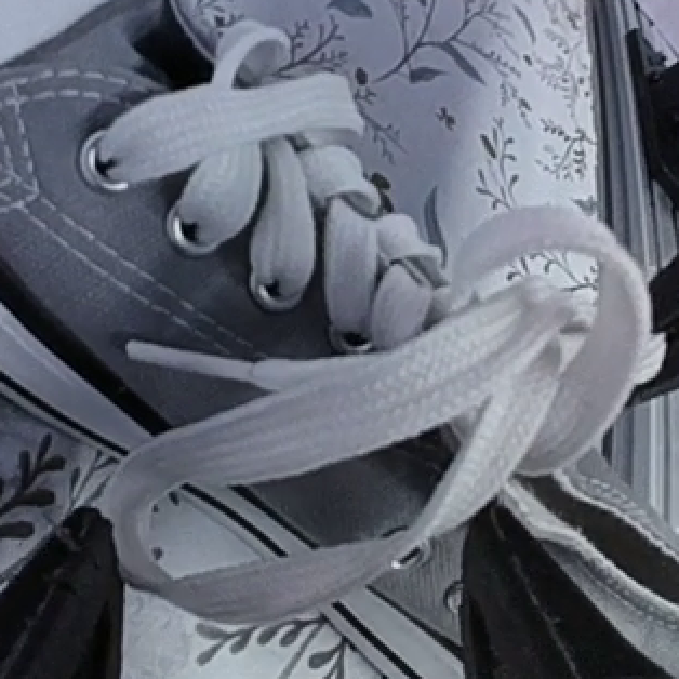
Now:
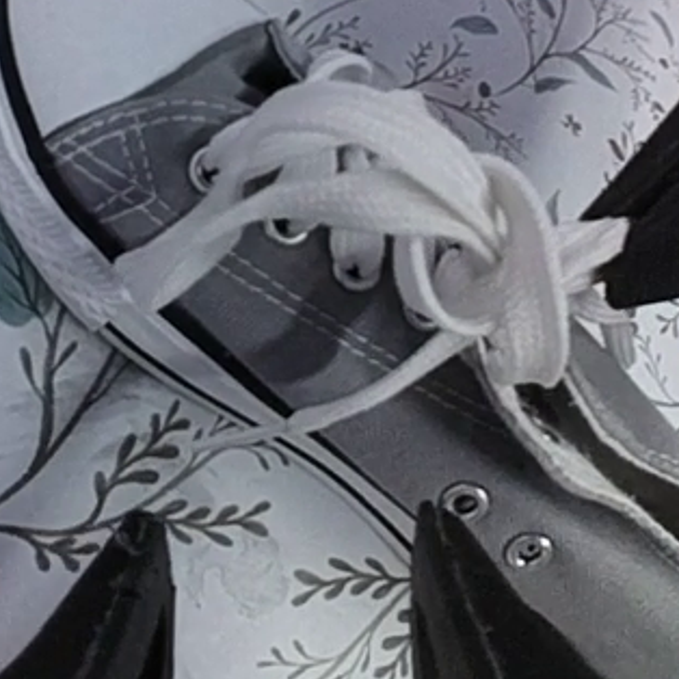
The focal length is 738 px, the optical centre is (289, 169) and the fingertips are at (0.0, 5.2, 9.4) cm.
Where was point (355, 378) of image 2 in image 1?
[273, 413]
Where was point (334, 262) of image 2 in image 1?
[251, 276]
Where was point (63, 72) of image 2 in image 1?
out of view
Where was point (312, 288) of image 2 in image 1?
[227, 309]
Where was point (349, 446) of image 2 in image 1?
[264, 487]
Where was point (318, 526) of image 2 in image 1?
[219, 572]
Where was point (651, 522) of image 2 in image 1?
[595, 552]
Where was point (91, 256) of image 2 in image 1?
out of view
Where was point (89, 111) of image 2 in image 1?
out of view
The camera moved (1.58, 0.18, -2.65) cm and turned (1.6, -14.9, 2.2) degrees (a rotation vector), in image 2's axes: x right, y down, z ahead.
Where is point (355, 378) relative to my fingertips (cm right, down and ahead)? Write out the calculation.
Match in image 1: (273, 413)
Lens distortion: small
Corrected for the turn = (273, 413) rotated by (-1.6, 14.9, -2.2) degrees = (479, 441)
Shift in x = 479 - 355 = 124 px
Pixels from centre = 479 - 289 = 190 px
Depth = (focal length · move right - pixels from centre · move ahead) / shift = (738 · 1.58 - 190 · (-2.65)) / 124 = (1166.04 - (-503.5)) / 124 = 1669.54 / 124 = 13.5 cm
Right of the camera = (x - centre x) · depth / focal length = (355 - 289) · 13.5 / 738 = 1.2 cm
Down from the camera = (y - centre y) · depth / focal length = (378 - 169) · 13.5 / 738 = 3.8 cm
Offset = (right, down, depth) - fingertips = (1.2, 3.8, 13.5) - (0.0, 5.2, 9.4) = (1.2, -1.4, 4.1) cm
Would the fingertips close on that exact spot? no
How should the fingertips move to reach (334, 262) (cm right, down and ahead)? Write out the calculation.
Match in image 1: (251, 276)
Lens distortion: small
Corrected for the turn = (251, 276) rotated by (-1.6, 14.9, -2.2) degrees = (450, 297)
Shift in x = 450 - 334 = 116 px
Pixels from centre = 450 - 289 = 161 px
Depth = (focal length · move right - pixels from centre · move ahead) / shift = (738 · 1.58 - 161 · (-2.65)) / 116 = (1166.04 - (-426.65)) / 116 = 1592.69 / 116 = 13.7 cm
Right of the camera = (x - centre x) · depth / focal length = (334 - 289) · 13.7 / 738 = 0.8 cm
Down from the camera = (y - centre y) · depth / focal length = (262 - 169) · 13.7 / 738 = 1.7 cm
Offset = (right, down, depth) - fingertips = (0.8, 1.7, 13.7) - (0.0, 5.2, 9.4) = (0.8, -3.5, 4.3) cm
Would the fingertips close on that exact spot? no
